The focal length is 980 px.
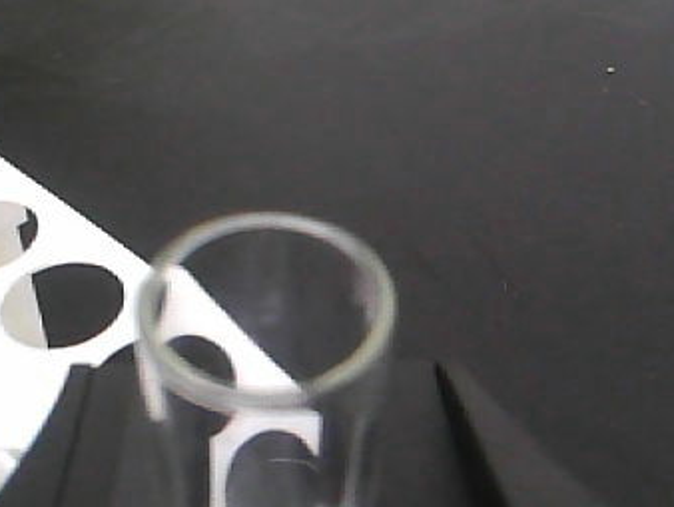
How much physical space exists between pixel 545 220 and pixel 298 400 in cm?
28.7

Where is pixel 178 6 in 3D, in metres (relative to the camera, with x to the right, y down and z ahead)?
(-0.077, -0.120, 0.469)

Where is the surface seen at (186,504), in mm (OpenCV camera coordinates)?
(-13, 22, 89)

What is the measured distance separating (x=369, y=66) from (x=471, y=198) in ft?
0.313

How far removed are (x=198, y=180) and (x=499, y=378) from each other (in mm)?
136

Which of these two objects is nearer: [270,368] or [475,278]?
[270,368]

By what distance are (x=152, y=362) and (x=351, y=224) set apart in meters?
0.271

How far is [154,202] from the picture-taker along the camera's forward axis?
1.181ft

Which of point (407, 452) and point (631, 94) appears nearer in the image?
point (407, 452)

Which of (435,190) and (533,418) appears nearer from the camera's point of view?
(533,418)

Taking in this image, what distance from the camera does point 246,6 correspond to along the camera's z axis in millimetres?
469

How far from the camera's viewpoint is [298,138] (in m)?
0.391

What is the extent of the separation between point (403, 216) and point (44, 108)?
0.161 metres

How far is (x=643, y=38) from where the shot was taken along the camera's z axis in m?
0.450

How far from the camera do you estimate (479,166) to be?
14.94 inches

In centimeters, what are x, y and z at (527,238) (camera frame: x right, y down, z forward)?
(6.6, -0.6, 35.0)

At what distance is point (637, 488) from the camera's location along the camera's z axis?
0.278m

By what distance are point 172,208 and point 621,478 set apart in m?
0.175

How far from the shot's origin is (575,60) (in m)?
0.435

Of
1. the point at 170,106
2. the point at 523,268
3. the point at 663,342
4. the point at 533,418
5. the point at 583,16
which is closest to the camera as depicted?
the point at 533,418

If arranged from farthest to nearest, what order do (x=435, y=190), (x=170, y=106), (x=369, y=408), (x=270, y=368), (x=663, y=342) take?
(x=170, y=106) > (x=435, y=190) > (x=663, y=342) > (x=270, y=368) > (x=369, y=408)

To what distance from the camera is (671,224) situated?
1.171ft

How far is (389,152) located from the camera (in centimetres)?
38.5
